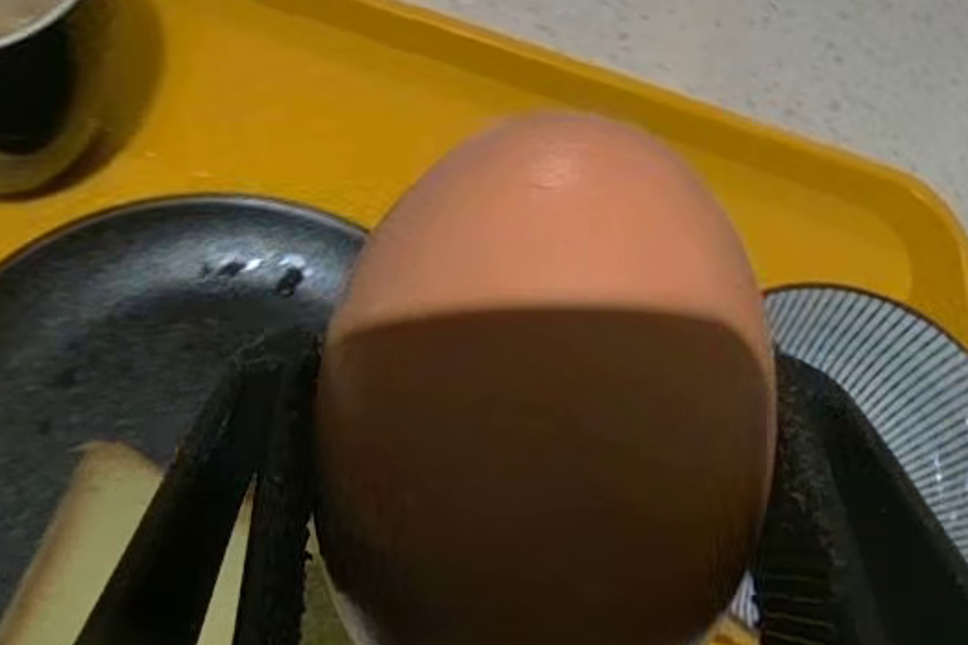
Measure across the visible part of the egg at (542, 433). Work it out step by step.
True size ≈ 4.2 cm
Edges: (318, 433), (776, 433)
Size in pixels = 776 − 318 = 458 px
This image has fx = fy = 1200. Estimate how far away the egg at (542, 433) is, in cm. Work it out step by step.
Depth = focal length × true size ÷ size in pixels = 1200 × 4.2 ÷ 458 = 11.0 cm
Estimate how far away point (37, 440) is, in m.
0.351
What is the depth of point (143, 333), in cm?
36.2
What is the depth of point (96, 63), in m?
0.336
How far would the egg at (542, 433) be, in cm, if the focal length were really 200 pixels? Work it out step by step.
Depth = focal length × true size ÷ size in pixels = 200 × 4.2 ÷ 458 = 1.8 cm
